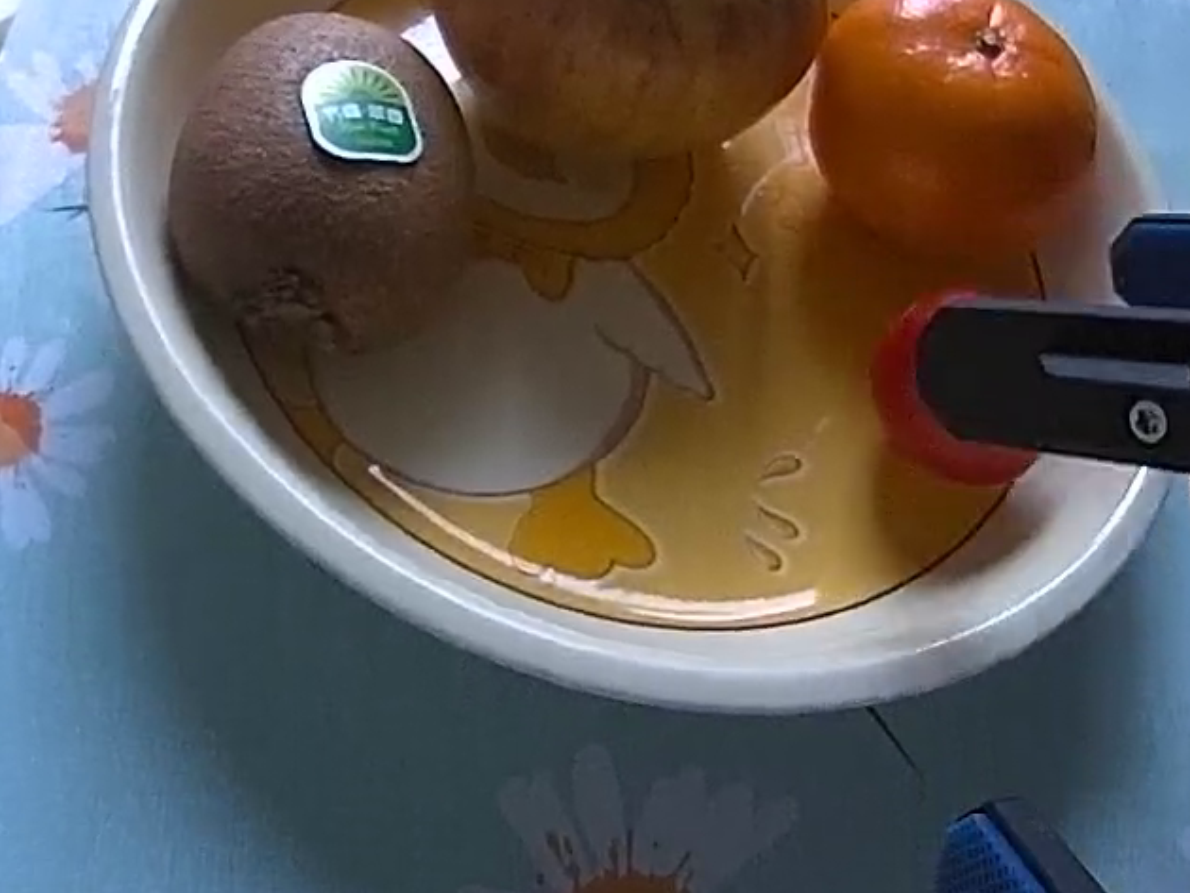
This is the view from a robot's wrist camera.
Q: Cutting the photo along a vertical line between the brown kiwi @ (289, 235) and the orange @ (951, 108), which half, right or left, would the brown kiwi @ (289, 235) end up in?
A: left
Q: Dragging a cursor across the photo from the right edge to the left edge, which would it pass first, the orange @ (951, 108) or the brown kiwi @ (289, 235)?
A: the orange
